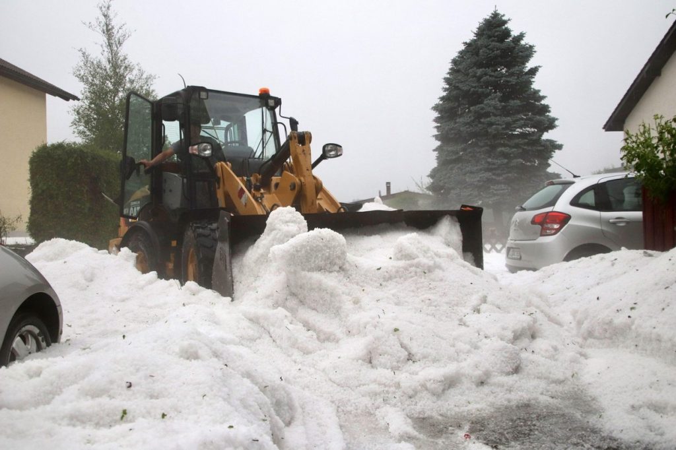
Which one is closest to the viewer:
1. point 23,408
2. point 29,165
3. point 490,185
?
point 23,408

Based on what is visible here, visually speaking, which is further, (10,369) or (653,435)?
(653,435)

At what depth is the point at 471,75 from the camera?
22.9 metres

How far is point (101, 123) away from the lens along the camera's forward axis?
2205cm

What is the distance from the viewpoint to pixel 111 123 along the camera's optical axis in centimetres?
2214

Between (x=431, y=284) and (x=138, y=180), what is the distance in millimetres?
5394

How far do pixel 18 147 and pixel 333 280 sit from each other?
13.2 metres

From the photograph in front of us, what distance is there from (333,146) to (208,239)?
2.03 meters

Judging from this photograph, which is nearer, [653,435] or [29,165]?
[653,435]

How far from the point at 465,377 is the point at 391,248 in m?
2.20

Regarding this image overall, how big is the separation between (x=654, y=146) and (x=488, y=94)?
17.6 meters

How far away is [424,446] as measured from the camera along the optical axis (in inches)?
116

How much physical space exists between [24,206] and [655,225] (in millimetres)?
14468

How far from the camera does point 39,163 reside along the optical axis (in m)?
13.8

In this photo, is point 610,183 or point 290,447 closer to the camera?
point 290,447

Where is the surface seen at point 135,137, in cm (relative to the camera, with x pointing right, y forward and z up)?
(-315, 859, 136)

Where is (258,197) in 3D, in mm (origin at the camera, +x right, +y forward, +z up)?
(-979, 6812, 337)

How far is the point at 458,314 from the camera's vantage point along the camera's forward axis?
15.0 ft

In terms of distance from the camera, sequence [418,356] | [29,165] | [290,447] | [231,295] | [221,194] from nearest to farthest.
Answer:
[290,447], [418,356], [231,295], [221,194], [29,165]

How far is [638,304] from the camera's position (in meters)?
4.62

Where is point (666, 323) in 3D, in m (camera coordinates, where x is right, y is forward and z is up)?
(2.48, 4.18, -0.74)

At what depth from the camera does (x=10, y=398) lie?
7.31ft

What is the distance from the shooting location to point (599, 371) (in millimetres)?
3949
